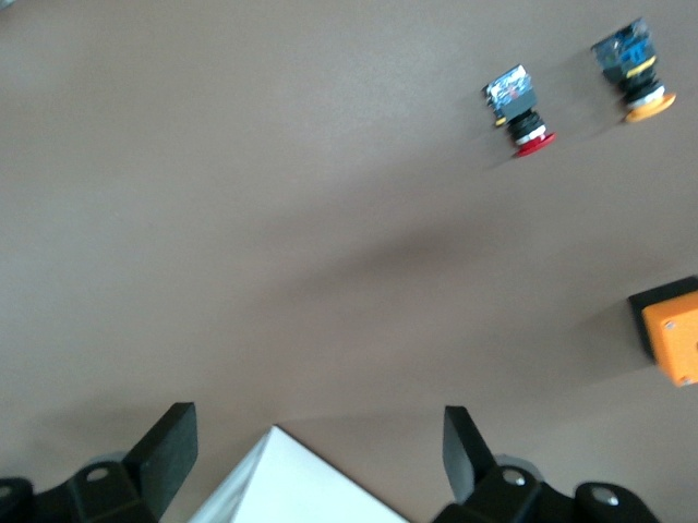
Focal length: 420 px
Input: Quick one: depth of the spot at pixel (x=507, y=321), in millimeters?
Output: approx. 483 mm
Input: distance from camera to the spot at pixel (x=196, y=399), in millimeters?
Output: approx. 563 mm
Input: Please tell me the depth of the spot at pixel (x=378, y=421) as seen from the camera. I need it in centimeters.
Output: approx. 54.3 cm
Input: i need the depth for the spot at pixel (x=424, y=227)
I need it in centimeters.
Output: approx. 46.0 cm
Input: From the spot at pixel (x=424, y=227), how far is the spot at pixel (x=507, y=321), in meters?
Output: approx. 0.147 m
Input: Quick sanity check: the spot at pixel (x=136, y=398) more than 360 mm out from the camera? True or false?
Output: true
